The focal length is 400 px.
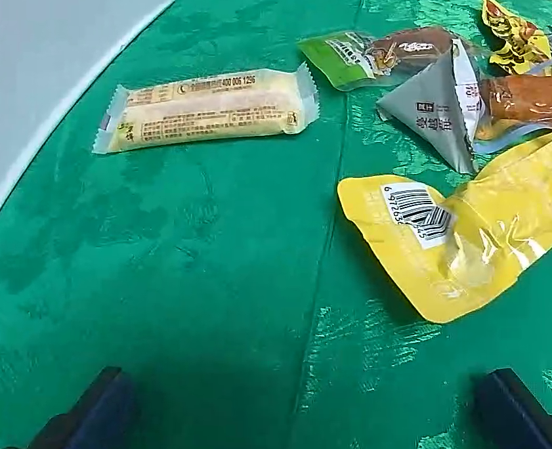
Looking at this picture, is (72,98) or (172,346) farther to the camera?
(72,98)

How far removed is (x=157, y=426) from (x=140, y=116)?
0.137 meters

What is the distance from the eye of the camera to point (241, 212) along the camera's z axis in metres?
0.153

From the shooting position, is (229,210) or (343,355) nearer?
(343,355)

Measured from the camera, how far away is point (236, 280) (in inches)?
5.24

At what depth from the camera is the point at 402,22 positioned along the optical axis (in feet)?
0.922

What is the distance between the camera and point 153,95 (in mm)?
186

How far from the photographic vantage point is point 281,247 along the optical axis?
0.463 ft

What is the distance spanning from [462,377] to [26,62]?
24.0 cm

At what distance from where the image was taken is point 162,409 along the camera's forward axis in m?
0.105

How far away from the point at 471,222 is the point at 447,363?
0.147 feet

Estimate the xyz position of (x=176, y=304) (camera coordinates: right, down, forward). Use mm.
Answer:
(-33, 26, 128)

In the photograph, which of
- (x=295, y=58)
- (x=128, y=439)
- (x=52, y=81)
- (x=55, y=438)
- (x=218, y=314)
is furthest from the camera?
(x=295, y=58)

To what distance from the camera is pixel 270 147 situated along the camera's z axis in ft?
0.584

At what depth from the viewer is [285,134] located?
18.4cm

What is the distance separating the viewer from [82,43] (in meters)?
0.221

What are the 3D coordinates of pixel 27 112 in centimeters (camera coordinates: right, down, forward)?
(-13.4, -6.2, 18.3)

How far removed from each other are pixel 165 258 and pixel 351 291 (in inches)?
2.59

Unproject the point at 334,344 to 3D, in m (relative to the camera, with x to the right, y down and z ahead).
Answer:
(0.017, 0.036, 0.116)

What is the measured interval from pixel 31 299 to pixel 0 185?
0.244ft

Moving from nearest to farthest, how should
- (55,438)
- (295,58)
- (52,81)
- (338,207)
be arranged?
(55,438)
(338,207)
(52,81)
(295,58)

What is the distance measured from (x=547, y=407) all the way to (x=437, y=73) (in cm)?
14.6
